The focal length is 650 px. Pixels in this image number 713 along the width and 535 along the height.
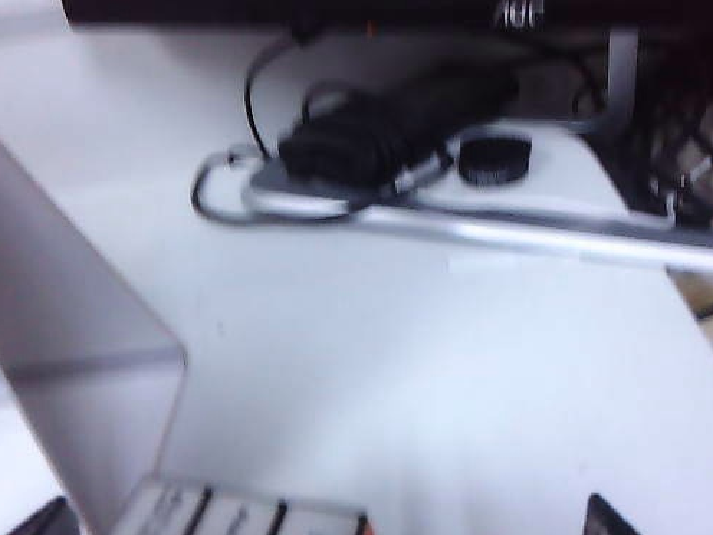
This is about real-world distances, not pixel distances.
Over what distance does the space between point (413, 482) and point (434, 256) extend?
116 mm

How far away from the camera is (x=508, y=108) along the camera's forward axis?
0.414 metres

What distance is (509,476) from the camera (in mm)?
205

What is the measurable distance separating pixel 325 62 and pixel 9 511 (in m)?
0.305

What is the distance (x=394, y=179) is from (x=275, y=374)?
0.418ft

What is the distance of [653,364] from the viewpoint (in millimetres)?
228

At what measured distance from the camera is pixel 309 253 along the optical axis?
0.318 m

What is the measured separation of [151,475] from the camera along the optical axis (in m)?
0.232

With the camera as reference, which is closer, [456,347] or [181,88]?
[456,347]

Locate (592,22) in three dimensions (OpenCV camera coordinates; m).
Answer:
(0.102, -0.106, 0.275)

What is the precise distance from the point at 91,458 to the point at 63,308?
0.055m

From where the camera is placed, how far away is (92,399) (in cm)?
26.5

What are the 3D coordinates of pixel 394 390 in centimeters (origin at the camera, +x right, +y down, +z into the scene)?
(1.4, 4.5, 24.1)

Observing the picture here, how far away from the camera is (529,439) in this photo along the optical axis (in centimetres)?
21.4

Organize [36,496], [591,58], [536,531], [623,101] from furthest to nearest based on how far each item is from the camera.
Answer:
[591,58] → [623,101] → [36,496] → [536,531]

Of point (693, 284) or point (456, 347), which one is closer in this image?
point (456, 347)

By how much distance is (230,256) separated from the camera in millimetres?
328

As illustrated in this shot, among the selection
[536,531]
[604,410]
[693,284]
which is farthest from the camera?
[693,284]

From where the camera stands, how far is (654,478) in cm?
19.5

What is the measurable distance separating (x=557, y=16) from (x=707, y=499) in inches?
7.88

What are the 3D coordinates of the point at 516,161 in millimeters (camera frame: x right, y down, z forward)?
(81, -54, 326)

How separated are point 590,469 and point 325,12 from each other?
24.3 centimetres

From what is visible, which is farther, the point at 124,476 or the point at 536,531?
the point at 124,476
